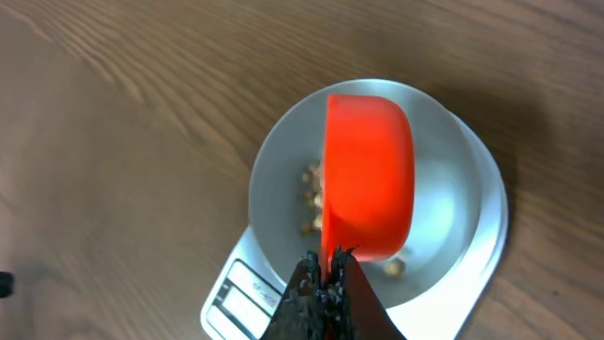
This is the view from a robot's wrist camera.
Prompt: How far is the pale bowl near (451, 183) from the orange scoop near (369, 178)? Reply in plain English.
Response: The distance of the pale bowl near (451, 183) from the orange scoop near (369, 178) is about 10.5 centimetres.

Prompt: Of pixel (258, 99) and the pale bowl near (451, 183), which sits deeper in the scene? Reply in plain English.
Response: Seen from the camera, of pixel (258, 99) and the pale bowl near (451, 183) the further one is pixel (258, 99).

Prompt: i need the depth for the orange scoop near (369, 178)
Reply in plain English.
Response: In camera coordinates, the orange scoop near (369, 178) has a depth of 10.6 centimetres.

Prompt: In this picture, how far from the camera is pixel (60, 59)? Reply in plain English.
Response: The image puts pixel (60, 59) at a depth of 46.0 centimetres.

Prompt: What distance is there between pixel (448, 30) and pixel (44, 116)? Reply in plain English.
Response: Pixel (448, 30) and pixel (44, 116) are 46.5 centimetres apart.

Prompt: Depth reading at pixel (163, 97)? Reply in plain English.
Response: The range from the camera to pixel (163, 97) is 37.0 centimetres.

